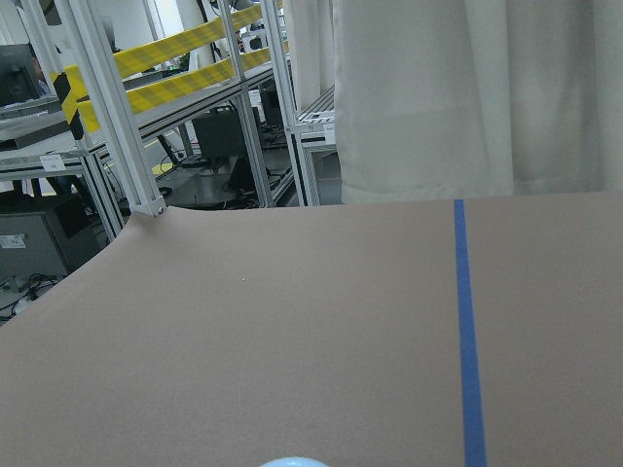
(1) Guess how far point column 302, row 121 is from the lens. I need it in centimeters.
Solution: 118.0 centimeters
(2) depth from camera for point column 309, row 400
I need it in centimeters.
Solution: 28.2 centimeters
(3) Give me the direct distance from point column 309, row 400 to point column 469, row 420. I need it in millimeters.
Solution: 95 millimeters
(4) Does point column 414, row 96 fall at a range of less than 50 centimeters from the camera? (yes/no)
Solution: no
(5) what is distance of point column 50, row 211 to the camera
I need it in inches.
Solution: 73.5 inches
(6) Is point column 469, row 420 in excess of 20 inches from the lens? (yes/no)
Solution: no
